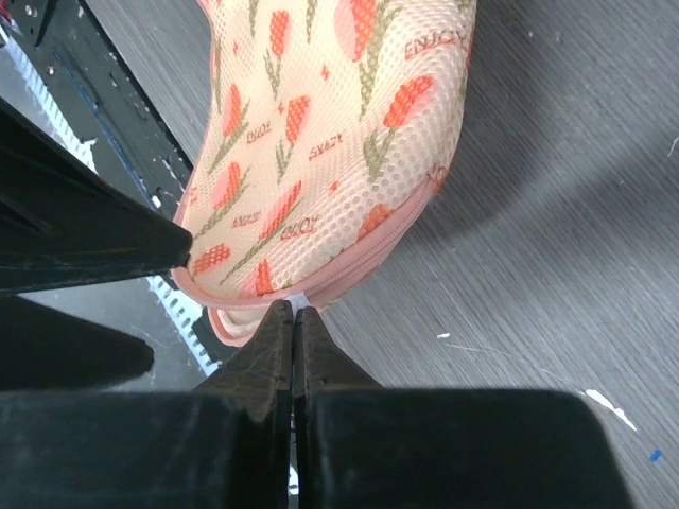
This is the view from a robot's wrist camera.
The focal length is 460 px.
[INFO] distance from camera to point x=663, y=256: 21 cm
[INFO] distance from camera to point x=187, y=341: 42 cm
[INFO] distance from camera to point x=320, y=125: 19 cm
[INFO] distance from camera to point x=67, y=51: 41 cm
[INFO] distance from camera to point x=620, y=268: 22 cm
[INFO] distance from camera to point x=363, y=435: 3 cm
